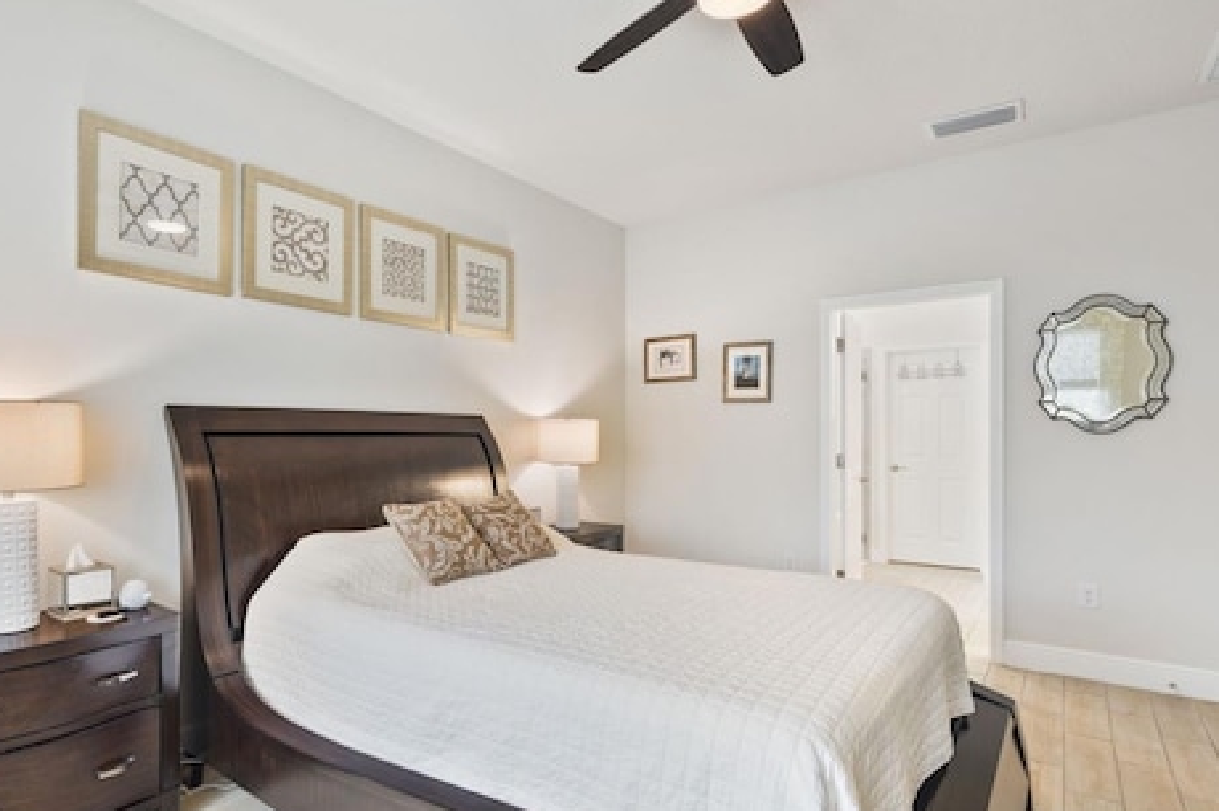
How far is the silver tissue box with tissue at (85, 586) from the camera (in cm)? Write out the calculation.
Edge pixels: (80, 543), (80, 619)
Physical span ~ 24.1 cm
Apparent span = 619 - 543 = 76 px
Focal length ~ 700 px
Depth = focal length * physical span / apparent span = 700 * 24.1 / 76 = 222.0 cm
